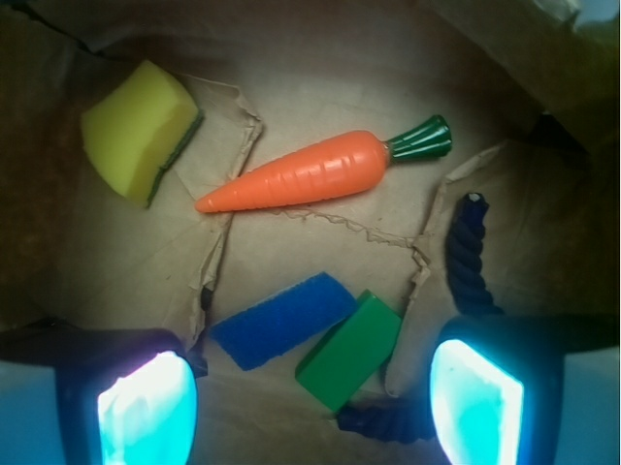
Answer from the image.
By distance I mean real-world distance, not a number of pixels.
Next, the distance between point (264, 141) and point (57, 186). 11 centimetres
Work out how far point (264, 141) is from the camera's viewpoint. 17 centimetres
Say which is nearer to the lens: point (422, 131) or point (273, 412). Point (422, 131)
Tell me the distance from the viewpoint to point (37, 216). 16 centimetres
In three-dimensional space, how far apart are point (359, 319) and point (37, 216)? 18 centimetres
